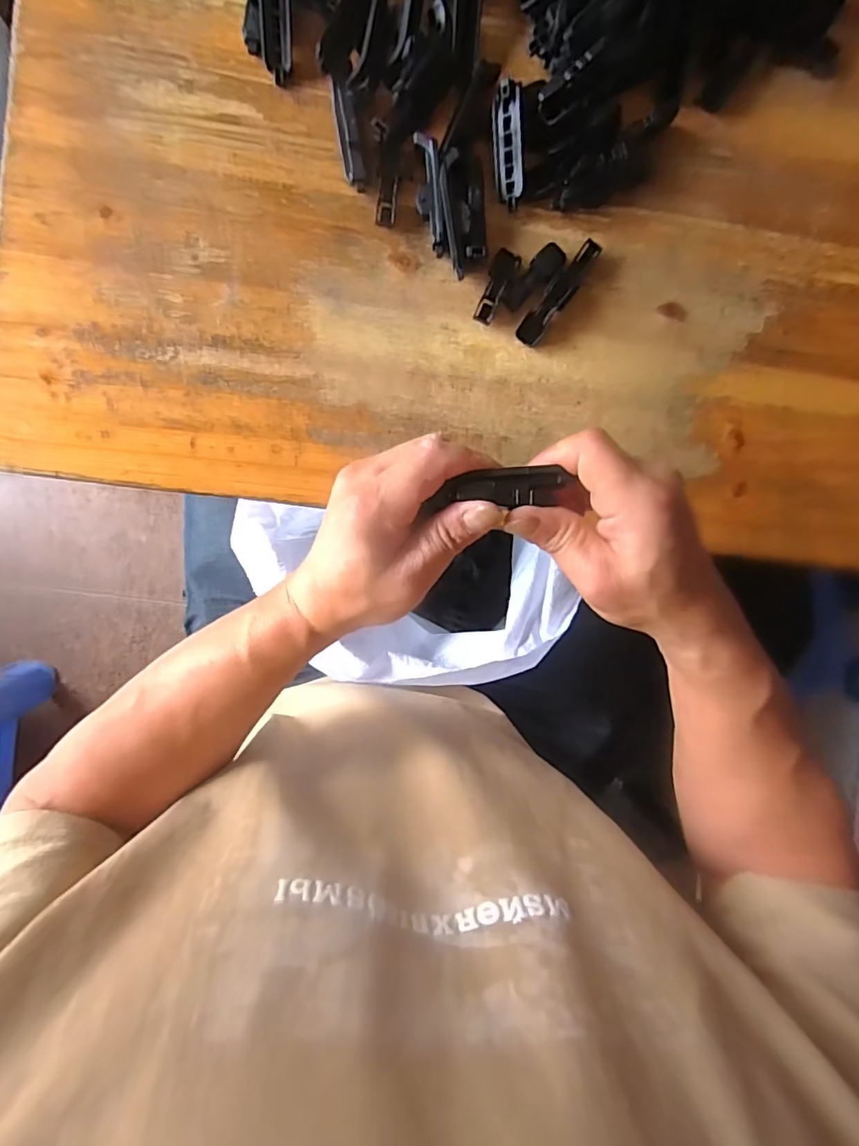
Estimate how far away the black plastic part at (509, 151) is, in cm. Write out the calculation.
Endpoints: (505, 79), (510, 208)
Physical size ≈ 8.7 cm
Size in pixels = √((510 - 505)² + (208 - 79)²) = 129 px
Focal length ≈ 530 px
Depth = focal length × physical size / size in pixels = 530 × 8.7 / 129 = 35.7 cm
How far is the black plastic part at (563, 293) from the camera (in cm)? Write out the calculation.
Endpoints: (597, 243), (521, 343)
Physical size ≈ 8.7 cm
Size in pixels = √((597 - 521)² + (343 - 243)²) = 126 px
Depth = focal length × physical size / size in pixels = 530 × 8.7 / 126 = 36.6 cm
